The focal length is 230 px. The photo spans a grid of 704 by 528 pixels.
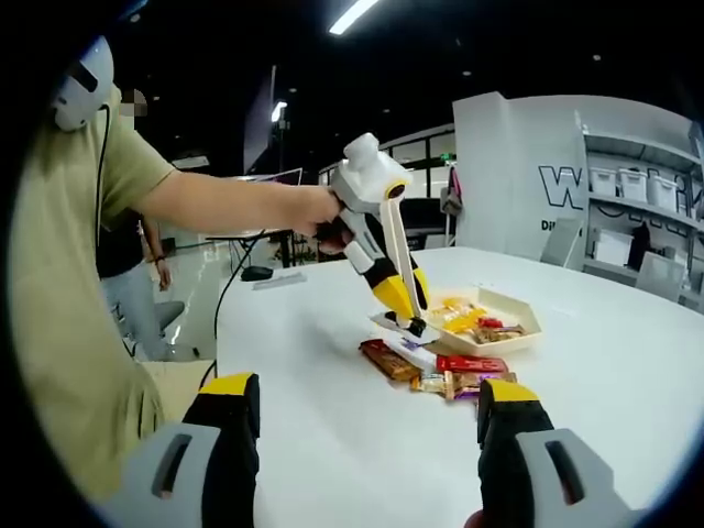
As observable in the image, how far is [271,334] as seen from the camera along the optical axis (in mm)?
327

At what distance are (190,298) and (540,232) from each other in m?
4.082

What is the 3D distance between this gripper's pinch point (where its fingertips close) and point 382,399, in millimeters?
104

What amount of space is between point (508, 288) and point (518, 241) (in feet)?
7.220

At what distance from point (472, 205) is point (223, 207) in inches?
110.11

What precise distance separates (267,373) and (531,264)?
1006 mm

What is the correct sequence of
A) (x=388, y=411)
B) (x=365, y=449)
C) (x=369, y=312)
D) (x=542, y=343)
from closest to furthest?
(x=365, y=449) < (x=388, y=411) < (x=542, y=343) < (x=369, y=312)

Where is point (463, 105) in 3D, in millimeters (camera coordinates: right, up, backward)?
(1302, 2219, -2231)

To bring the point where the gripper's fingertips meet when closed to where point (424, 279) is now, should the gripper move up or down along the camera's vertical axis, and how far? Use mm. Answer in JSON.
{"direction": "up", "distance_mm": 48}

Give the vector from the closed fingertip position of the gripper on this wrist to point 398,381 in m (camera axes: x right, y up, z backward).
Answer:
(0.026, -0.061, -0.103)

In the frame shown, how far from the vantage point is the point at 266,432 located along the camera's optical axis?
0.507ft

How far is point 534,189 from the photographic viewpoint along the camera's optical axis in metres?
1.933

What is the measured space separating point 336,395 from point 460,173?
2959 mm

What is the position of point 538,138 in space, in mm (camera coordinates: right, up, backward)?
(1987, 1554, -1730)

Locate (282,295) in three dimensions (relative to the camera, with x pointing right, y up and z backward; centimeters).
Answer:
(-18.5, -4.8, -49.9)

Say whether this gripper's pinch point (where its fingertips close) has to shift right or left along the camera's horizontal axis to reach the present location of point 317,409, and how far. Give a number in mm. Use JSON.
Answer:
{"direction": "left", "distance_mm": 56}

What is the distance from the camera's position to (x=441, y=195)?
2576mm

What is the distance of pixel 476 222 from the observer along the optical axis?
2.497m

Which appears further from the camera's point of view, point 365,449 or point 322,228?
point 322,228

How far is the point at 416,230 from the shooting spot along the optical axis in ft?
8.500

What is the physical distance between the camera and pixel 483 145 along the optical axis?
2217 mm

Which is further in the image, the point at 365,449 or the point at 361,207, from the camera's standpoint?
the point at 361,207

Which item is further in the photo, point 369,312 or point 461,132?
point 461,132

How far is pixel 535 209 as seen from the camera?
197.3 cm

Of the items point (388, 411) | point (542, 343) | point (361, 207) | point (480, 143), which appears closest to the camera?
point (388, 411)

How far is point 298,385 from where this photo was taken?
0.223 metres

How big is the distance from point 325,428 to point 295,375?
3.38 inches
